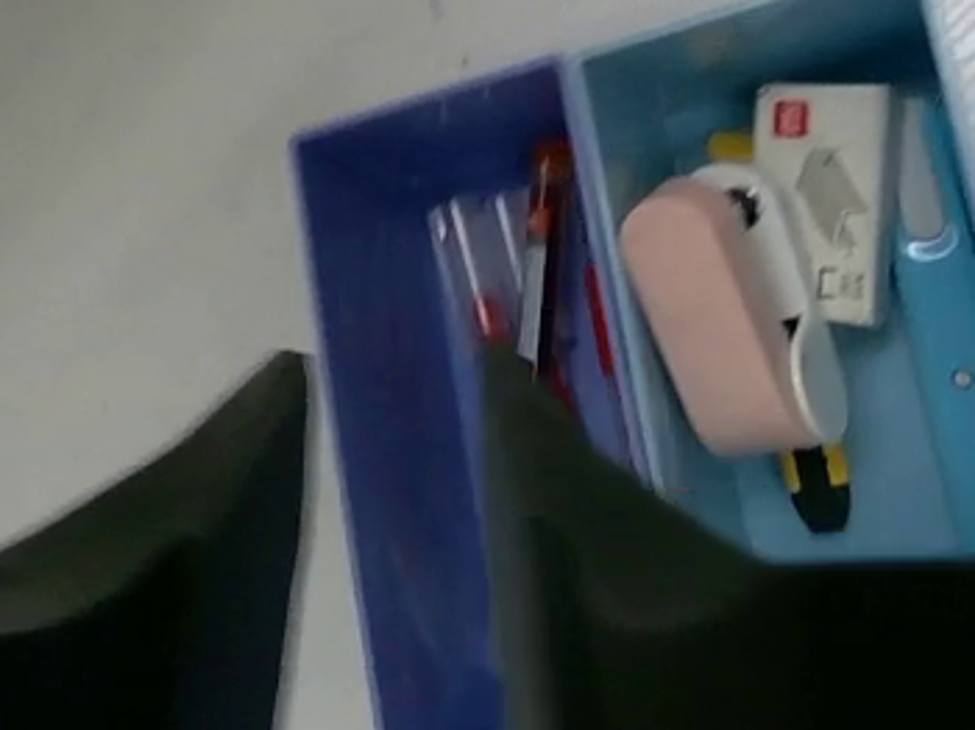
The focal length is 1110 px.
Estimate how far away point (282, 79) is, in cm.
37.0
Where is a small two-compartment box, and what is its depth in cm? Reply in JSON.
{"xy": [945, 486], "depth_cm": 26.3}
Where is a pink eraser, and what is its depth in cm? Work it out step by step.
Position in the image: (686, 246)
Edges: (661, 187), (766, 448)
Apparent size = √((766 - 661)² + (448 - 187)²) = 281 px
Real size ≈ 6.1 cm
Depth = focal length × real size / apparent size = 1110 × 6.1 / 281 = 24.1 cm
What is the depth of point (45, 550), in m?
0.082
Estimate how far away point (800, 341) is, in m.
0.240
